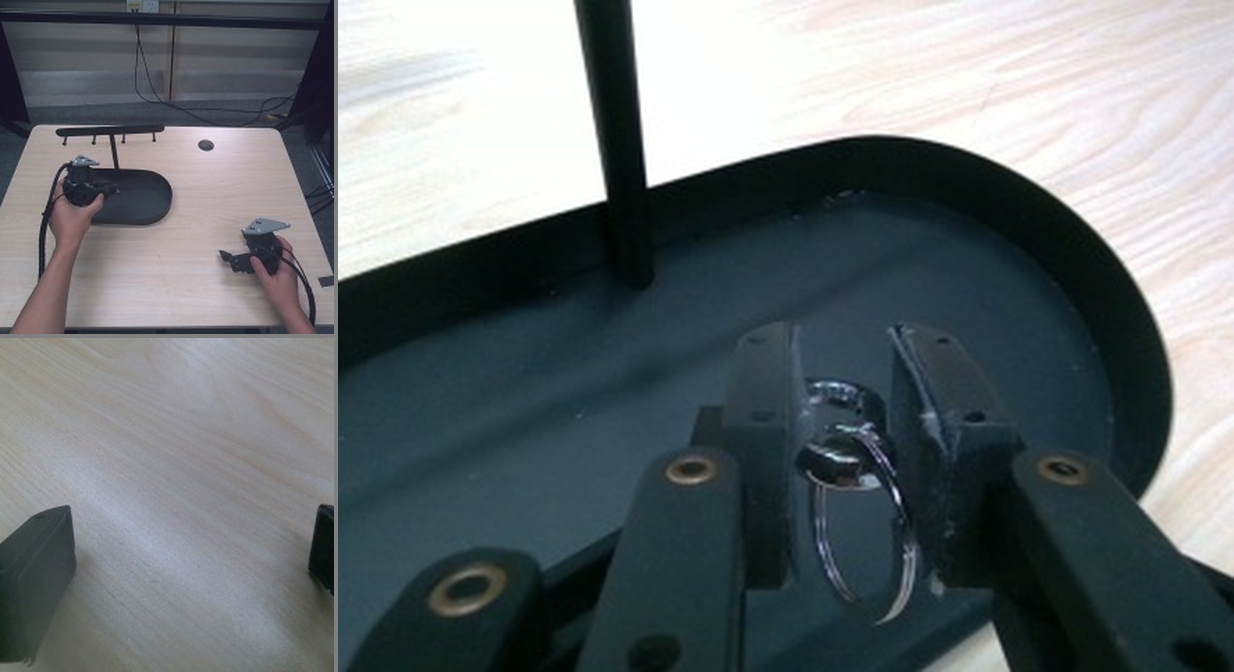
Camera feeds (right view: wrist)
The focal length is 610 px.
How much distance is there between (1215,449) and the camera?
0.21m

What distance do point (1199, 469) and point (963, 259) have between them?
0.11 meters

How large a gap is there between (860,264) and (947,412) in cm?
15.5

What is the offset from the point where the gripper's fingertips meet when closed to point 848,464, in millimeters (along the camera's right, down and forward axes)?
(0, 12, -19)

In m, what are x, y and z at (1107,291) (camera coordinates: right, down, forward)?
(0.116, -0.016, 0.219)

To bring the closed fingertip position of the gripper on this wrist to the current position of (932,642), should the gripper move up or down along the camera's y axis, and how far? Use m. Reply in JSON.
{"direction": "down", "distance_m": 0.076}

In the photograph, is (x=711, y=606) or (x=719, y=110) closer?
(x=711, y=606)

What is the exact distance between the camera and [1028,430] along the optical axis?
0.672ft

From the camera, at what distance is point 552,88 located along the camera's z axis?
0.26 m

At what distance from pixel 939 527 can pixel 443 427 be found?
15.4cm

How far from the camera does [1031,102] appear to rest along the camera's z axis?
0.30m

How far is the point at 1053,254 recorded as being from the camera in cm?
23.4

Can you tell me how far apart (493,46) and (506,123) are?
49mm

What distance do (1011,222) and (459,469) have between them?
211mm

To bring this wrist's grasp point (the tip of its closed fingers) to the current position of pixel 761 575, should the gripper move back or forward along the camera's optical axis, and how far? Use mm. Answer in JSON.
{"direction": "back", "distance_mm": 34}

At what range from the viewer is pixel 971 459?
0.08m

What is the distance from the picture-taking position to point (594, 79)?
0.493 feet

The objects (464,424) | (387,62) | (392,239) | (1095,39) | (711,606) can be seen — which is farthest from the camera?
(1095,39)

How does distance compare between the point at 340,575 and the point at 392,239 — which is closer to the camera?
the point at 340,575

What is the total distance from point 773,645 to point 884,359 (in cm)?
9.7

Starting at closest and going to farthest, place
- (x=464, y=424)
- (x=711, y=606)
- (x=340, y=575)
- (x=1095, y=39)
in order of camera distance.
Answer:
(x=711, y=606)
(x=340, y=575)
(x=464, y=424)
(x=1095, y=39)

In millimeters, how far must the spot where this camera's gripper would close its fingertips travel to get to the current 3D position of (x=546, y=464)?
105

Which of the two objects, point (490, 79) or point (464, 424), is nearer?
point (464, 424)

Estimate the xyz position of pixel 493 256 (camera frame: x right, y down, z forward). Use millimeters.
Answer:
(-89, -24, 185)

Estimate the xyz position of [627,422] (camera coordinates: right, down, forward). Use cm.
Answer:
(-4.8, 2.6, 18.6)

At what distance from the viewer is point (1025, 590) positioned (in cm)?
7.1

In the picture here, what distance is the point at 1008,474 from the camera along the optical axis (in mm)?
74
